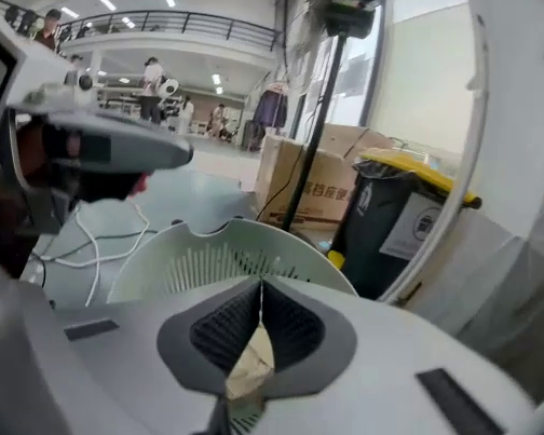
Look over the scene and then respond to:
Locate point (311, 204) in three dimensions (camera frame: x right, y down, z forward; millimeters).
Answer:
(230, -73, 936)

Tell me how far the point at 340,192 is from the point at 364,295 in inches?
22.91

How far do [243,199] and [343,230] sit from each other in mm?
710

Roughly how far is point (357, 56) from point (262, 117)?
189.0 centimetres

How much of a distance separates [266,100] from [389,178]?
9.808ft

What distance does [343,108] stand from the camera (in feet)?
4.974

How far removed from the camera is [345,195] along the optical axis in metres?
0.954

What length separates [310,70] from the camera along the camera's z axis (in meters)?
2.151

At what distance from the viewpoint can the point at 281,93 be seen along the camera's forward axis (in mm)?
2461

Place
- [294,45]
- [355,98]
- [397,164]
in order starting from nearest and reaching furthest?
[397,164] → [355,98] → [294,45]

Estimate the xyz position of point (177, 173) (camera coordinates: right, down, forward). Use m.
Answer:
(-0.828, -0.373, 1.253)

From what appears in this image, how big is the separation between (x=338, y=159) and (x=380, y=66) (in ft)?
4.024

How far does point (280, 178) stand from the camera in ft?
2.663

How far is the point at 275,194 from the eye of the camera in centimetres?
85.7

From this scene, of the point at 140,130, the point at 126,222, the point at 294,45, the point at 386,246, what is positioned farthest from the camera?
the point at 294,45

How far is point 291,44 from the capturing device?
2.450m

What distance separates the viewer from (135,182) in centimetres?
11.2

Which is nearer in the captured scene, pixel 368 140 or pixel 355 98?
pixel 368 140

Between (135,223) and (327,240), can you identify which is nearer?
(135,223)

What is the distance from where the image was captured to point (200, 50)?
8.644ft

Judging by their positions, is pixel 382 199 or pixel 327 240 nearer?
pixel 382 199

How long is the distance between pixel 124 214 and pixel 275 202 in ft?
2.544

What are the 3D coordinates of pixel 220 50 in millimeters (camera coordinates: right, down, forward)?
(-1277, -4270, 2760)
